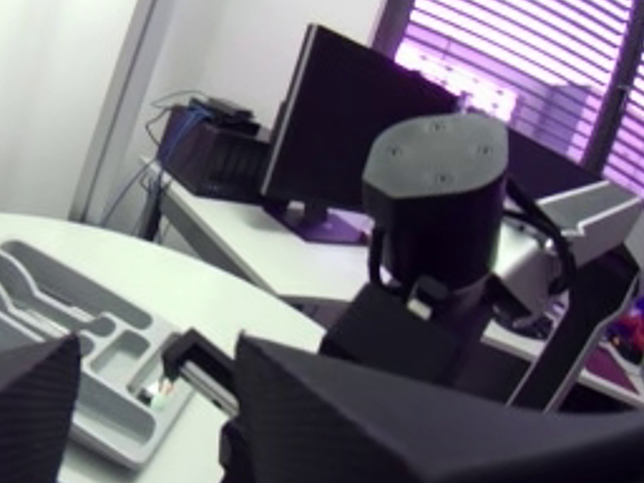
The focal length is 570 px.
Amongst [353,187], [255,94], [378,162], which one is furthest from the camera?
[255,94]

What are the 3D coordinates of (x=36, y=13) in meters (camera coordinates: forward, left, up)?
(0.956, 0.544, 0.456)

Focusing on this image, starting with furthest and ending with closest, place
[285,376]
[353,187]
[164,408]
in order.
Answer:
[353,187] → [164,408] → [285,376]

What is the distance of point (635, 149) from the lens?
2484 millimetres

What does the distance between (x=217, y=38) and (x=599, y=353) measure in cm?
189.6

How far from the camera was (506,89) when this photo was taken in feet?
8.229

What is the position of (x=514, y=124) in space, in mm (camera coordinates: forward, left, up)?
(2555, -931, 520)

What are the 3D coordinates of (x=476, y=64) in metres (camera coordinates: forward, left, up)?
(2.478, -0.745, 0.780)

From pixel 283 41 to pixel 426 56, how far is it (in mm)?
678

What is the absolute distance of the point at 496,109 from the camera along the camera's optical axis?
2535 millimetres

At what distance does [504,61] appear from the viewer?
2473 mm

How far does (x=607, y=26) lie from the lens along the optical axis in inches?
94.27

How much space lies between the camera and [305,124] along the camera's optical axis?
56.06 inches

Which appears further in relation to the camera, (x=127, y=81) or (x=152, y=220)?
(x=152, y=220)

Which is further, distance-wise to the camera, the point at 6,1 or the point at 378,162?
the point at 6,1

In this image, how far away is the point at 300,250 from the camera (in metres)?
1.486

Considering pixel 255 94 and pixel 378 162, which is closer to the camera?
pixel 378 162

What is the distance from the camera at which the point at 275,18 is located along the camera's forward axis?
7.243 feet

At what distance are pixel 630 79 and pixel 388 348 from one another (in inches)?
109.73

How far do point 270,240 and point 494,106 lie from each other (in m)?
1.547

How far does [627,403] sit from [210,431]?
147.8 cm

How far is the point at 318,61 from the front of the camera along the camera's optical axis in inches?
54.04

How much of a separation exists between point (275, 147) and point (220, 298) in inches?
20.21
